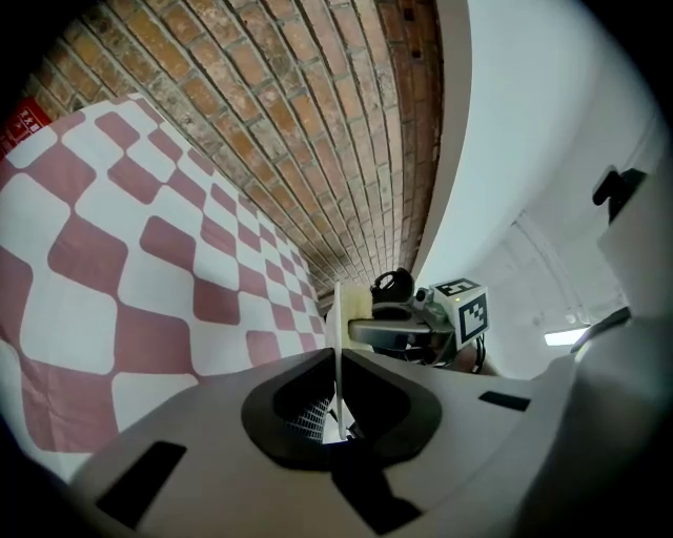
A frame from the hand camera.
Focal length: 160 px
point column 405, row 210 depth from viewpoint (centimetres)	74.2
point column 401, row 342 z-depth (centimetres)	16.9
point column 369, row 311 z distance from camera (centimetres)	20.0
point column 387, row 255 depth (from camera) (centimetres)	109.8
